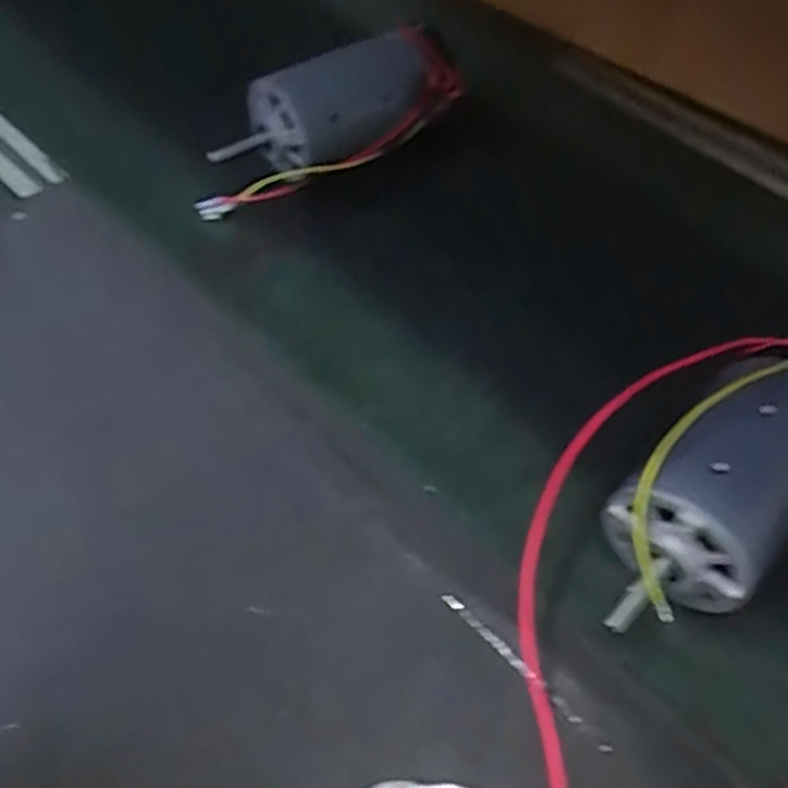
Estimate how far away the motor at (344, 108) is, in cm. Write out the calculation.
Edge pixels: (207, 157), (451, 64)
Real span ≈ 19.5 cm
Span in pixels = √((451 - 207)² + (157 - 64)²) = 261 px
Focal length ≈ 800 px
Distance = focal length · real span / span in pixels = 800 · 19.5 / 261 = 59.8 cm
